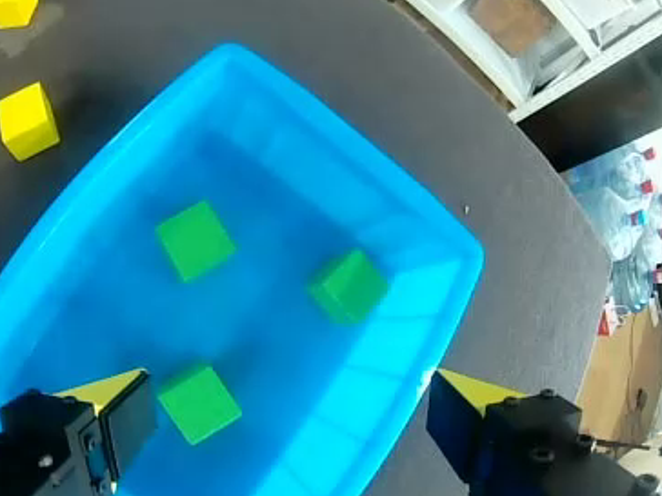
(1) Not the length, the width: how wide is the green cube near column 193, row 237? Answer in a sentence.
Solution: It measures about 29 mm.
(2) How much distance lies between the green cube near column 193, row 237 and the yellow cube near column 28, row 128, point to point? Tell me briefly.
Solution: 116 mm
